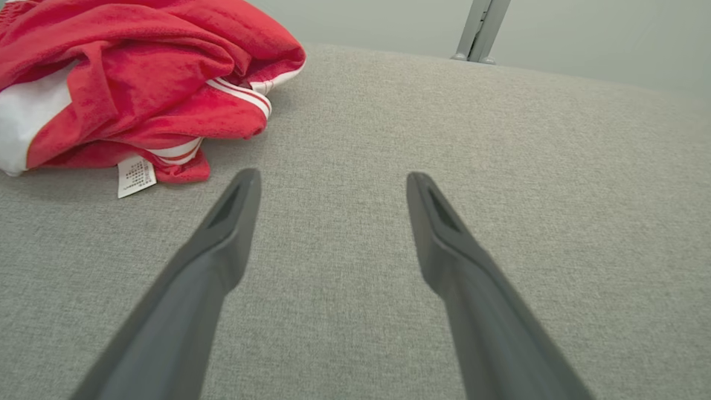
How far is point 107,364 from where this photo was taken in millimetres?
54

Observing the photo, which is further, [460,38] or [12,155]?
[460,38]

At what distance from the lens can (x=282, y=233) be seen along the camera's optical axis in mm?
225

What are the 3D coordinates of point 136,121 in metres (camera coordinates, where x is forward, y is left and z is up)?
(0.201, 0.130, 0.046)

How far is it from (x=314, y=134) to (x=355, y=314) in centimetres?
15.1

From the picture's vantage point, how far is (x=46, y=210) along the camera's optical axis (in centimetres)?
20.7

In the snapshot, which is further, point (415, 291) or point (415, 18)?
point (415, 18)

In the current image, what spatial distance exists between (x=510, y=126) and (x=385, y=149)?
5.35 inches

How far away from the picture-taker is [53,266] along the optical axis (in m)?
0.187

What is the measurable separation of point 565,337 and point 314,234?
5.93 inches

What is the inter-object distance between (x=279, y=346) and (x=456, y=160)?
0.194 meters

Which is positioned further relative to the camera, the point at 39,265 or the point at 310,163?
the point at 310,163

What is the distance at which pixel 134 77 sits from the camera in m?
0.194

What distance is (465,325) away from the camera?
74 millimetres

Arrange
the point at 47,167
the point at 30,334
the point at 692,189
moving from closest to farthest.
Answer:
the point at 30,334 < the point at 47,167 < the point at 692,189

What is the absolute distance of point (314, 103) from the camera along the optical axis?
325 millimetres

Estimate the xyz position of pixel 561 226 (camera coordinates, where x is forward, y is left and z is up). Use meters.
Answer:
(0.264, -0.142, -0.018)

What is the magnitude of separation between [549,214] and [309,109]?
0.205 m

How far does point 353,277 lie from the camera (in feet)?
0.702

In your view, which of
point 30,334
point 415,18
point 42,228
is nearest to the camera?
point 30,334

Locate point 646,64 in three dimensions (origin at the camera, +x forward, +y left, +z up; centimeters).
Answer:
(87.4, -69.6, 32.4)

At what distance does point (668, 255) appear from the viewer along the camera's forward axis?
0.263m

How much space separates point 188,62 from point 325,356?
18.8 cm
